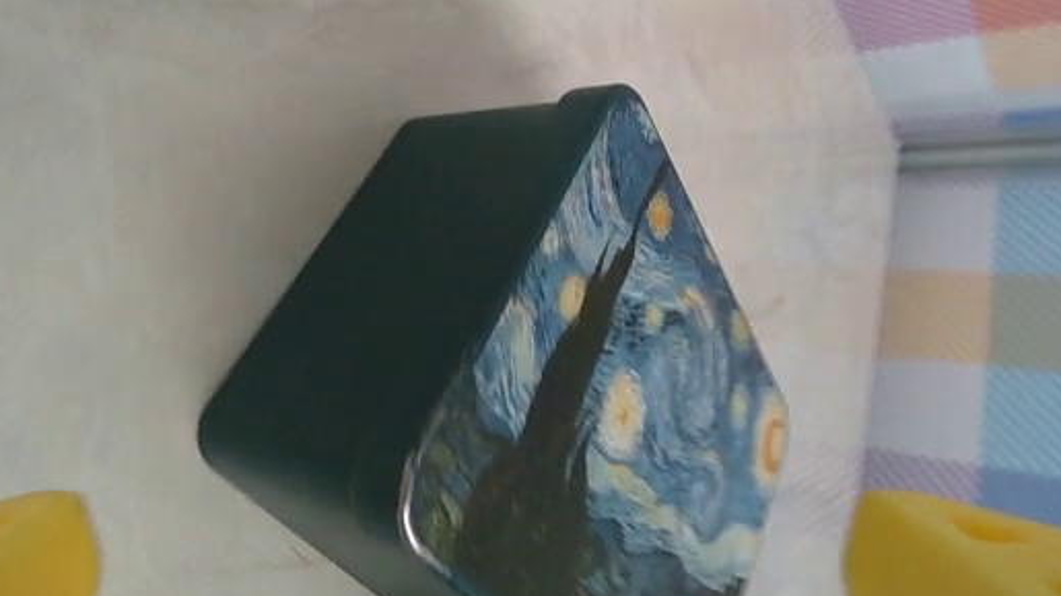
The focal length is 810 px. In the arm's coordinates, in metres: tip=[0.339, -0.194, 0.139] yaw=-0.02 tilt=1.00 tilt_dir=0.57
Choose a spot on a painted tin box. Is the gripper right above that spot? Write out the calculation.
Painted tin box: pixel (505, 396)
Where the gripper would land: (10, 418)
Offset right in the picture ≈ 0.069 m
Offset up in the picture ≈ 0.002 m
Picture right, in the arm's axes = (cos(yaw), sin(yaw)) = (cos(-0.02), sin(-0.02)) = (1.000, -0.020)
Picture up, in the arm's axes = (-sin(yaw), cos(yaw)) = (0.020, 1.000)
Move = offset right · picture right + offset up · picture up = 0.069 · (1.000, -0.020) + 0.002 · (0.020, 1.000) = (0.069, 0.001) m
Goal = tip + move = (0.339, -0.194) + (0.069, 0.001) = (0.408, -0.193) m
Distance to move = √(0.069² + 0.001²) = 0.069 m
Lined up (within 0.02 m)? 0.069 ≥ 0.02, so no
